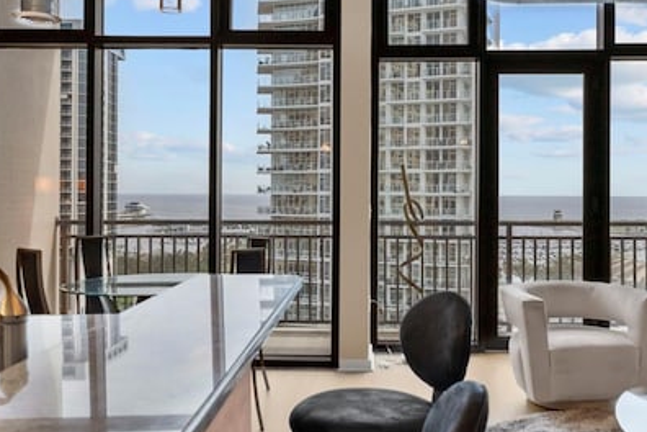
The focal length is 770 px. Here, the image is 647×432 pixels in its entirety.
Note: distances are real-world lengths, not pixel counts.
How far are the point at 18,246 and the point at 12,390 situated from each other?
5393 millimetres

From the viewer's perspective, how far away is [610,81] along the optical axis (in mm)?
6184

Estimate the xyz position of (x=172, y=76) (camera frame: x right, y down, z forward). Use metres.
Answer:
(-1.18, -1.09, 6.05)

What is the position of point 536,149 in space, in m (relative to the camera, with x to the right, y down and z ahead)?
(1.74, -0.54, 6.25)

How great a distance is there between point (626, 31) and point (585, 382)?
3.08 m

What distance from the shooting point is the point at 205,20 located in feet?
19.5

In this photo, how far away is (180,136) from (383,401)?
13.3 feet

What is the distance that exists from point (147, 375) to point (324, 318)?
4.94m

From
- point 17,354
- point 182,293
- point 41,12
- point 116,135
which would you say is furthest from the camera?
point 116,135

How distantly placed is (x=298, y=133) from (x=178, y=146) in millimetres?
933

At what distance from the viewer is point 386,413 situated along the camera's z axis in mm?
2282

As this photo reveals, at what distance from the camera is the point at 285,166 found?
19.9ft

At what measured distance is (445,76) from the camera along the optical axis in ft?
20.7

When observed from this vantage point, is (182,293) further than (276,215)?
No

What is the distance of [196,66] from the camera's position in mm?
6014

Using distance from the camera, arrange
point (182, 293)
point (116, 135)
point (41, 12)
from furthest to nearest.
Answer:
point (116, 135) → point (41, 12) → point (182, 293)

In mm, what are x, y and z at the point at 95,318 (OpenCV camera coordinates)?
(-630, 282, 2174)

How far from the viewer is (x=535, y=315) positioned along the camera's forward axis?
4454mm

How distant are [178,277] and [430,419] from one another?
3531 mm

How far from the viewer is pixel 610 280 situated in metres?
6.37

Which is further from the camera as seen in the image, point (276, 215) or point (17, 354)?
point (276, 215)

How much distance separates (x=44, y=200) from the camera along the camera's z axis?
6.32 metres

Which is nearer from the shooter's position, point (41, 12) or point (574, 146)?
point (41, 12)
